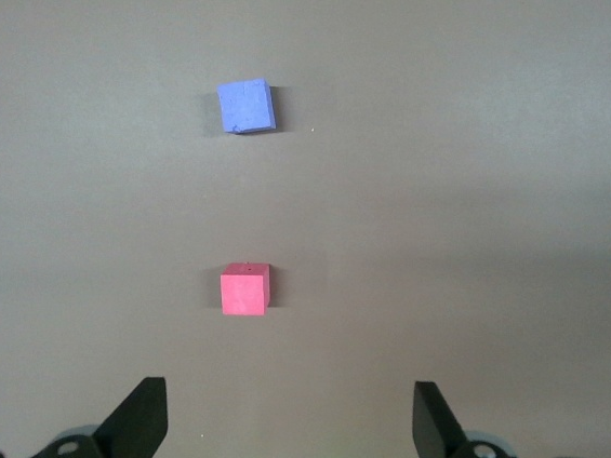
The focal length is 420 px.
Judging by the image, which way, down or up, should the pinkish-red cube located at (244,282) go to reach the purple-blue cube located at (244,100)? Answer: up
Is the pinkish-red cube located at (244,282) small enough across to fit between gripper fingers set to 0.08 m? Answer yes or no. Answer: Yes
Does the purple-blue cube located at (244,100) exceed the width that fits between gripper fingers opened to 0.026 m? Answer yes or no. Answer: Yes
